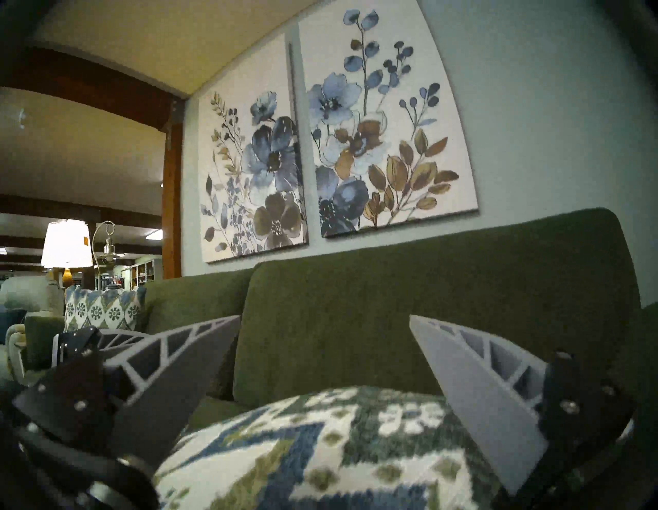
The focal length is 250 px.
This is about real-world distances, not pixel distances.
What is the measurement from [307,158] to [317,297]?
2.564ft

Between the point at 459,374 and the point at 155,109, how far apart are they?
2425mm

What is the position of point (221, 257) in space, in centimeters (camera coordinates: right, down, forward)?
(-61.4, 2.7, 145.4)

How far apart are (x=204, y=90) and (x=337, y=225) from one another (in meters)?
1.614

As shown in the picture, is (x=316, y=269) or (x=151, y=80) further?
(x=151, y=80)

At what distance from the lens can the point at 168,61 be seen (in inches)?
57.09

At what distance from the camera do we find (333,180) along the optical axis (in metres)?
1.069

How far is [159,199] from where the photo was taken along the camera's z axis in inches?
148.66

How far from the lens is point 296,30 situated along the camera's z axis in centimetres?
124.8

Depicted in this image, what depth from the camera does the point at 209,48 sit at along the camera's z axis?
4.679ft

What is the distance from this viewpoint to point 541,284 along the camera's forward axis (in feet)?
1.282

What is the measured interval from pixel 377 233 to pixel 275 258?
1.790 feet

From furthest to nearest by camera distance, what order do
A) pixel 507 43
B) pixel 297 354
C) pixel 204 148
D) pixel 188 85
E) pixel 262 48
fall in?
pixel 188 85 → pixel 204 148 → pixel 262 48 → pixel 507 43 → pixel 297 354

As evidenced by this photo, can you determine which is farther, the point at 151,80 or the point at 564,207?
the point at 151,80

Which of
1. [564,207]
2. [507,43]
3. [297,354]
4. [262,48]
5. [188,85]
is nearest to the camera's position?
[297,354]

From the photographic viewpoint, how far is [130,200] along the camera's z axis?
3.661 m

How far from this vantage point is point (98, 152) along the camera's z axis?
2.252 meters

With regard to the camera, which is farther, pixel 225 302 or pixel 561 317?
pixel 225 302

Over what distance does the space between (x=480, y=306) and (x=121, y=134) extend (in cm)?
306.8

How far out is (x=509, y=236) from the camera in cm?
46.7

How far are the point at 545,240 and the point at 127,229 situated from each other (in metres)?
6.273

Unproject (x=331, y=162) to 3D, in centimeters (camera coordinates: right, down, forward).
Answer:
(2.7, -39.4, 107.5)

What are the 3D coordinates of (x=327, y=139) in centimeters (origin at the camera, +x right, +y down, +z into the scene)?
(1.0, -50.3, 108.5)
